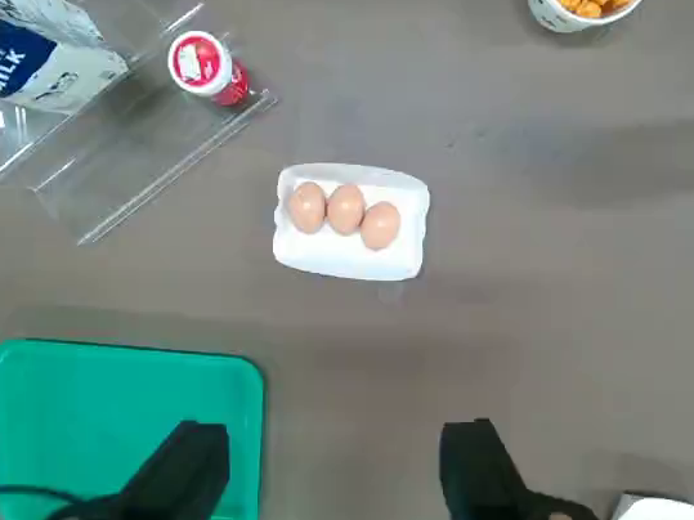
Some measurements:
Distance between point (x=139, y=86) and point (x=410, y=385) please
[centimetres] Return JSON.
Answer:
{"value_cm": 48.0}
How far off is point (x=211, y=339) from whoever took this picture? [centimetres] Return JSON.
Answer:
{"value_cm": 62.8}
How far does the camera sit from point (x=166, y=420)? [centimetres] Return JSON.
Answer:
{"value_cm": 64.5}
Camera-to-point (x=410, y=385) range? [centimetres] Return JSON.
Answer:
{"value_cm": 62.3}
Need depth of point (x=139, y=86) from the camera. [centimetres] Return JSON.
Answer:
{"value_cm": 58.5}
Depth of point (x=128, y=185) from the viewer? [centimetres] Return JSON.
Answer:
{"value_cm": 60.4}
